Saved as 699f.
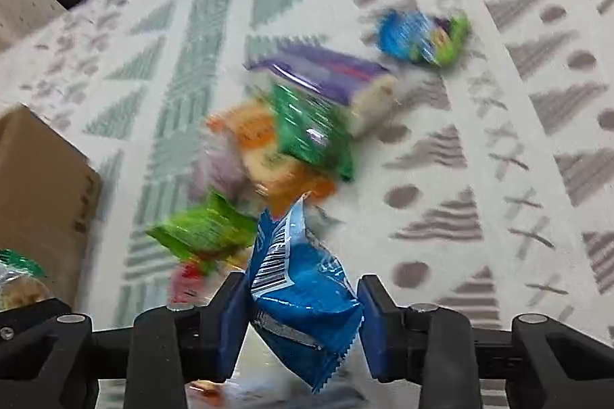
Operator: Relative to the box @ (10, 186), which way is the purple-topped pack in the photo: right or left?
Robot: right
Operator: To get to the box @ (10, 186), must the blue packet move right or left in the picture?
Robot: left
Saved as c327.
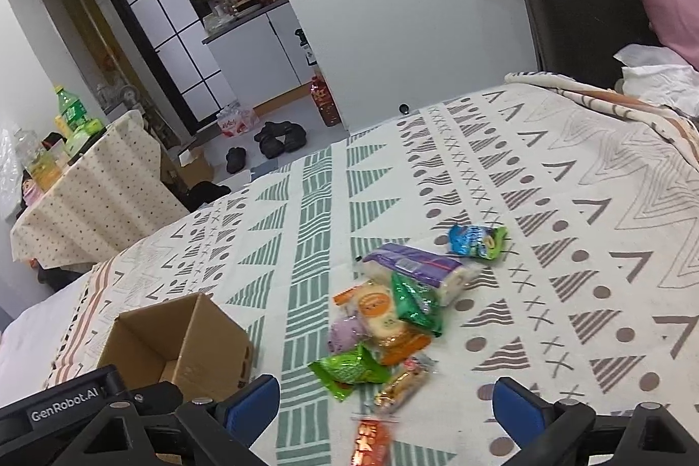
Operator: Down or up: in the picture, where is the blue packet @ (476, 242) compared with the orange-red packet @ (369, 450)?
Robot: up
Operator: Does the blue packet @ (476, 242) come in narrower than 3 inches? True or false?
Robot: true
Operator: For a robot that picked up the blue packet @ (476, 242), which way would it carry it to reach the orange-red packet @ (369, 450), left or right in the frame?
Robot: left
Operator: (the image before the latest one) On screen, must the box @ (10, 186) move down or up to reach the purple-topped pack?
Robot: up
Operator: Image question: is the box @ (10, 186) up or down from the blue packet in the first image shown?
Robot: down
